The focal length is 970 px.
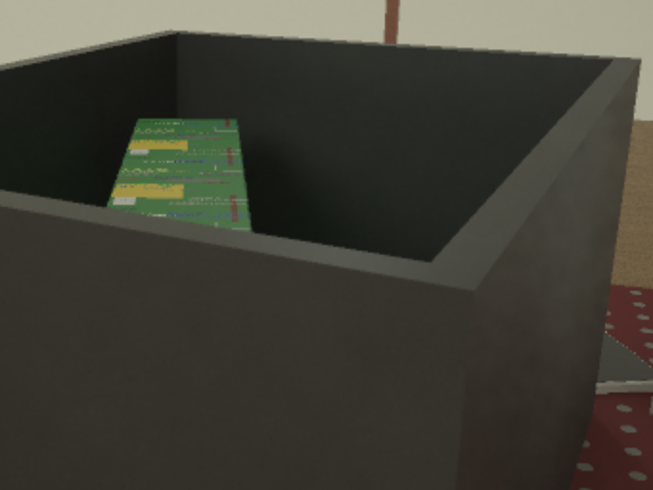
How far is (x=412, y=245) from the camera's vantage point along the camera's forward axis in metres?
0.640

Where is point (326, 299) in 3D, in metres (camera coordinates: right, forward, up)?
(-0.001, 0.231, -0.013)

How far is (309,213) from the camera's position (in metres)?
0.659

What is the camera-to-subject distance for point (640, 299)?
0.839 m

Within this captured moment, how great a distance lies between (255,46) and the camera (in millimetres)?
638

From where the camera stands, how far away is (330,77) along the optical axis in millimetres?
626

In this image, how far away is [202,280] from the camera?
0.242m

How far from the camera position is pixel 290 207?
26.10 inches

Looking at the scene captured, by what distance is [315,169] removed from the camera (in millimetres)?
648

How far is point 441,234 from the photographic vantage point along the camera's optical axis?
24.85 inches
